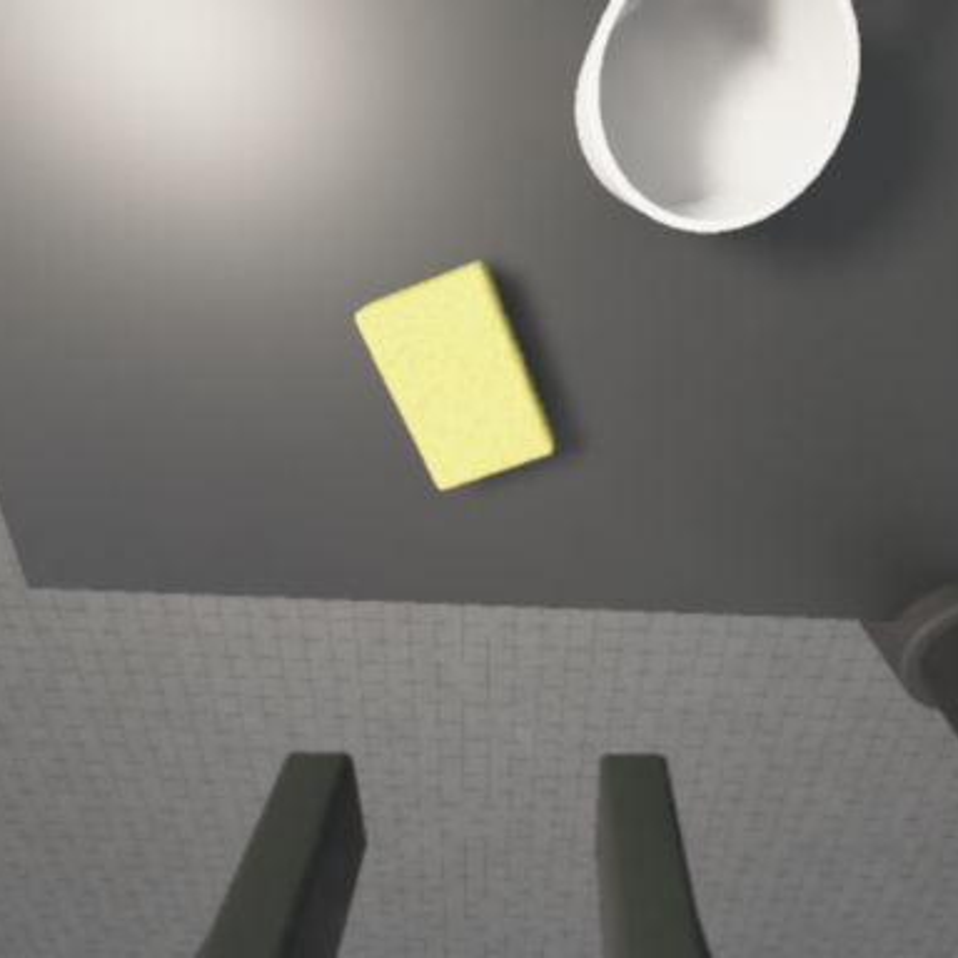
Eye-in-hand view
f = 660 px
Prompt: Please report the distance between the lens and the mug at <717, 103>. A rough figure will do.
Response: 286 millimetres.

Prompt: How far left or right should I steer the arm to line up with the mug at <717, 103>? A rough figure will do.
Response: Right: 84 millimetres.

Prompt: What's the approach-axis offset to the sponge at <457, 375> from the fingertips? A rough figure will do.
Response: 235 millimetres.

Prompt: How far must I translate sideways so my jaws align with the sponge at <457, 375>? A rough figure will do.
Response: Left: 32 millimetres.

